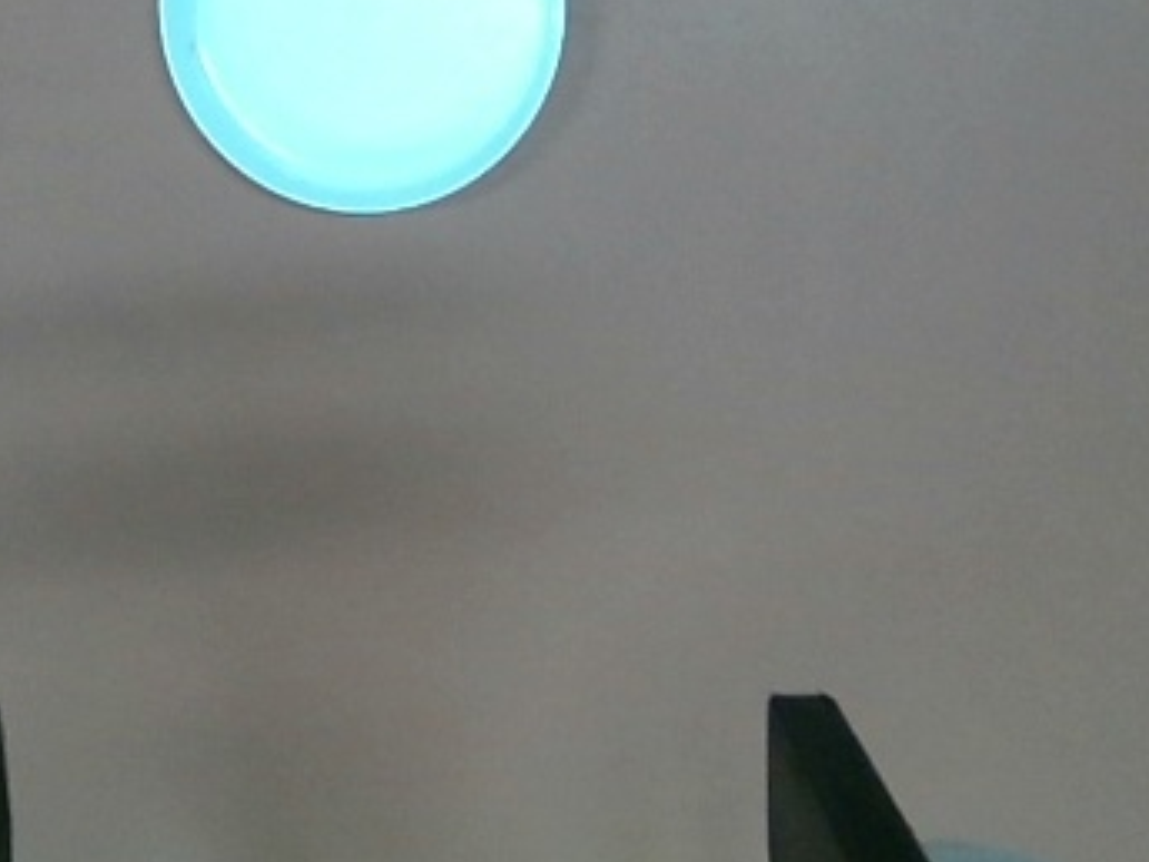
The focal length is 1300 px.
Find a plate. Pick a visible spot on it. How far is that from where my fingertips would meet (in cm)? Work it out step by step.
Where the fingertips would meet: at (387, 723), depth ≈ 16.4 cm
Plate: at (365, 8), depth ≈ 60.3 cm
Ahead = object depth - fingertip depth = 60.3 - 16.4 = 43.9 cm
Right of the fingertips ≈ -3.9 cm
Down from the fingertips ≈ -17.4 cm
Distance = √(ahead² + right² + down²) = √(43.9² + (-3.9)² + (-17.4)²) = 47.4 cm
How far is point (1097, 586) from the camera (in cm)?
64.2
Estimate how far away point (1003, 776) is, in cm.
65.9
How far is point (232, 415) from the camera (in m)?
0.637
